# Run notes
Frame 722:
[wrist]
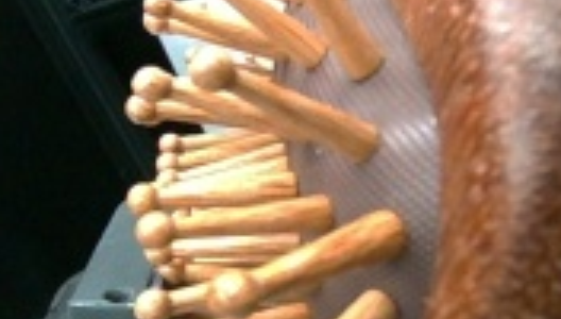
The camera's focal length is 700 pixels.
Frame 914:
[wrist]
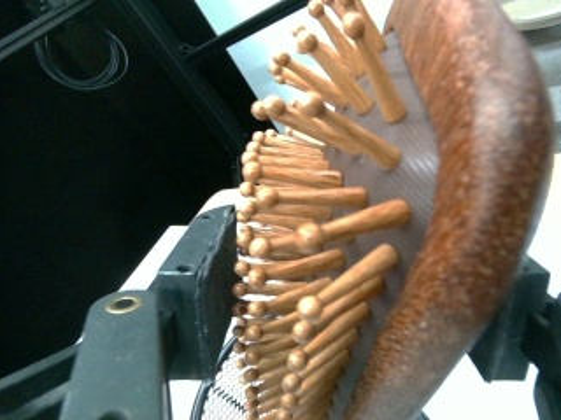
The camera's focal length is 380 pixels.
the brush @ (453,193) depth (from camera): 3.4cm.
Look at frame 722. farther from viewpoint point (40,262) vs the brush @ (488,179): Point (40,262).
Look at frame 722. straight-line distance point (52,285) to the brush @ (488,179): 156.9cm.
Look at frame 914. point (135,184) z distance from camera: 136.8cm.
